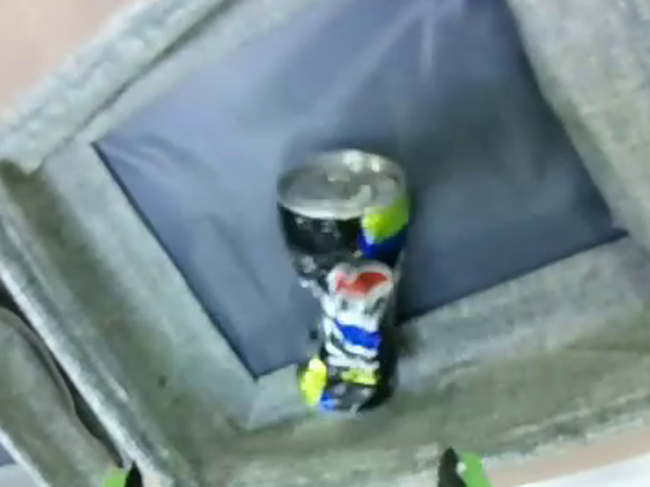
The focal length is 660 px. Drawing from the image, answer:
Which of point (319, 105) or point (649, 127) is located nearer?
point (649, 127)

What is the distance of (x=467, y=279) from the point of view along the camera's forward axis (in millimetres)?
319

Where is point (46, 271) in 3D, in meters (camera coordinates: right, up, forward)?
(-0.134, -0.012, 0.306)

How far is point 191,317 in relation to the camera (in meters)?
0.35

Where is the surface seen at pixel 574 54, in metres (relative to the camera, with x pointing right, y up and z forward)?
(0.084, 0.065, 0.210)

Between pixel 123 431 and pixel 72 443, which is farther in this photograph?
pixel 72 443

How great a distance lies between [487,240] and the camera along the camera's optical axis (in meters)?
0.31

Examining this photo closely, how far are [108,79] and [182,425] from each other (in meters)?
0.19

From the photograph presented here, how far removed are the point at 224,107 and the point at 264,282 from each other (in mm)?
93

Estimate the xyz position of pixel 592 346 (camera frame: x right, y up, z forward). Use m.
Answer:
(0.122, -0.044, 0.287)

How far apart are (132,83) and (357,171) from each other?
0.11 meters

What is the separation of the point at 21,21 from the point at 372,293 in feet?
0.73

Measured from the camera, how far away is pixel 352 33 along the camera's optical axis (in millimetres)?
277

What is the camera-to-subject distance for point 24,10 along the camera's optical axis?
0.993 ft

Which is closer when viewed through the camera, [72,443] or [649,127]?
[649,127]

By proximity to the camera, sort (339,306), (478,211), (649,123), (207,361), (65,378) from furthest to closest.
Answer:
(65,378) > (207,361) > (478,211) > (339,306) > (649,123)

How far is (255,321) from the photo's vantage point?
351mm

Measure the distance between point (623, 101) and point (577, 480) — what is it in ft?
1.34

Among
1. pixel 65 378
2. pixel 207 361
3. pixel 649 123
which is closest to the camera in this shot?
pixel 649 123

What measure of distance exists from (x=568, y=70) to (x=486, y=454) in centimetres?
15.4

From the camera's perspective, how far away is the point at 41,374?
379 millimetres

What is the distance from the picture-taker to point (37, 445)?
0.35m

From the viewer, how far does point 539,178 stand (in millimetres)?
291
